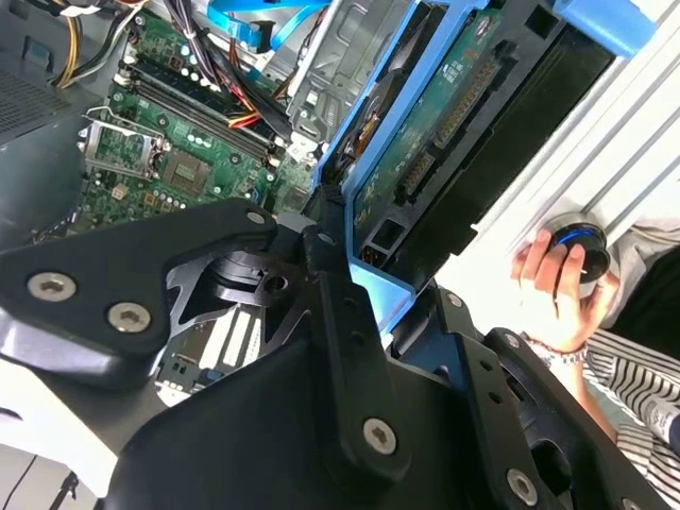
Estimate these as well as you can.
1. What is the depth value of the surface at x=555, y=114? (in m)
The range from the camera to the surface at x=555, y=114 is 0.103 m.
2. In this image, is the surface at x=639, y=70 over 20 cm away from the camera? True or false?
true
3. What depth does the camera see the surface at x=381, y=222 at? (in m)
From where the picture was taken, the surface at x=381, y=222 is about 0.127 m away.
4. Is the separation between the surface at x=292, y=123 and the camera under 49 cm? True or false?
true
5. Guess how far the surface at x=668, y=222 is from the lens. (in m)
Along the camera's viewing axis, the surface at x=668, y=222 is 0.670 m out.
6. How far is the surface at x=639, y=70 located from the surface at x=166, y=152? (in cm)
The distance of the surface at x=639, y=70 from the surface at x=166, y=152 is about 45.1 cm.
